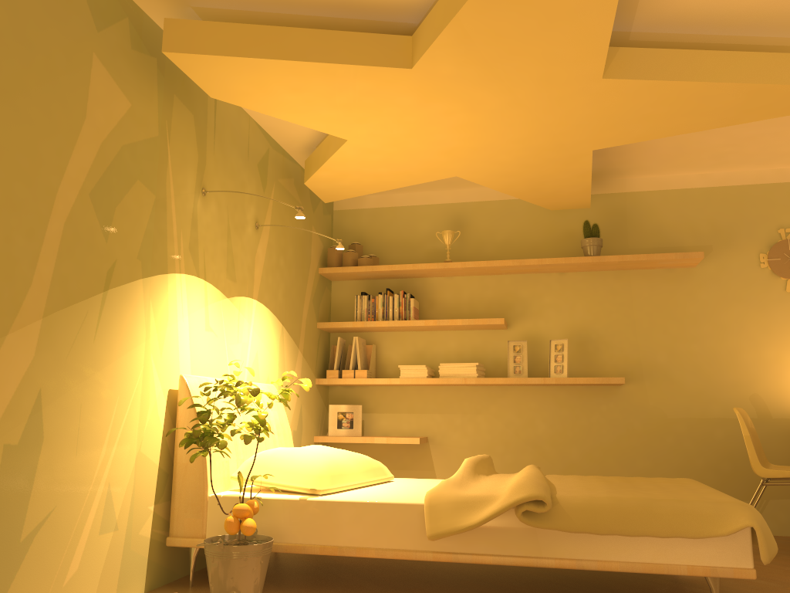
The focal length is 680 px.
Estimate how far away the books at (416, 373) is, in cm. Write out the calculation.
Opposite edges: (400, 374), (434, 374)
True size: about 24.0 cm
Size in pixels = 434 - 400 = 34 px
Depth = focal length * true size / size in pixels = 680 * 24.0 / 34 = 480.0 cm
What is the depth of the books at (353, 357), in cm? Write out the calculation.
Opposite edges: (356, 336), (351, 377)
True size: about 29.6 cm
Size in pixels = sqrt((356 - 351)^2 + (377 - 336)^2) = 41 px
Depth = focal length * true size / size in pixels = 680 * 29.6 / 41 = 490.9 cm
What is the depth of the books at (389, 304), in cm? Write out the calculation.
Opposite edges: (390, 289), (388, 320)
True size: about 22.8 cm
Size in pixels = sqrt((390 - 388)^2 + (320 - 289)^2) = 31 px
Depth = focal length * true size / size in pixels = 680 * 22.8 / 31 = 500.1 cm
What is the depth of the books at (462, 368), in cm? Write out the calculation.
Opposite edges: (439, 368), (485, 369)
True size: about 32.0 cm
Size in pixels = sqrt((485 - 439)^2 + (369 - 368)^2) = 46 px
Depth = focal length * true size / size in pixels = 680 * 32.0 / 46 = 473.0 cm
